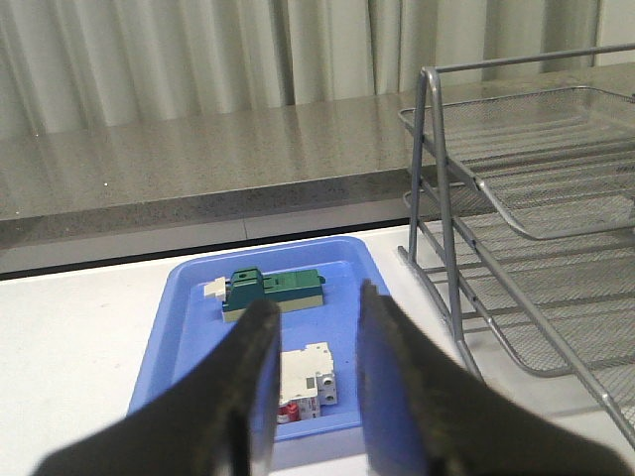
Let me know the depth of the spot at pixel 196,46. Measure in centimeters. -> 123.7 centimeters.
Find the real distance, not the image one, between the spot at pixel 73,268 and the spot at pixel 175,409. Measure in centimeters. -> 77.1 centimeters.
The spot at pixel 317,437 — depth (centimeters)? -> 38.9 centimeters.
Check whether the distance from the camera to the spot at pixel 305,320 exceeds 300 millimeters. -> Yes.
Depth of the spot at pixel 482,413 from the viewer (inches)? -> 2.8 inches.
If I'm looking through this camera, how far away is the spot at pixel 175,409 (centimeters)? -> 7.3 centimeters.
